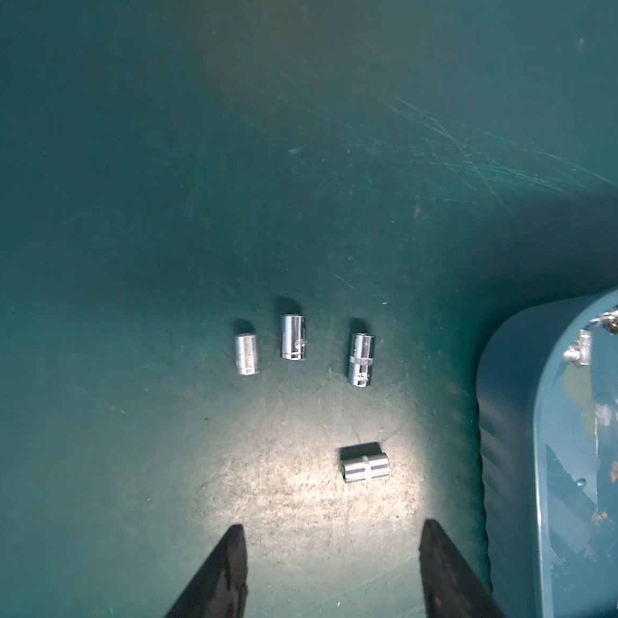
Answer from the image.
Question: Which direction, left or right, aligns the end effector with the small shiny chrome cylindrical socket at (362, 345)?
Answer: right

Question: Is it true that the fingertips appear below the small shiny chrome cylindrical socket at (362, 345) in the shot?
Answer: yes

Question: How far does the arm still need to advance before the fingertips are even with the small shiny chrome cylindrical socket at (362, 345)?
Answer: about 9 cm

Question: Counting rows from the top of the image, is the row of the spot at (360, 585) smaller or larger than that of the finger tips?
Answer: larger

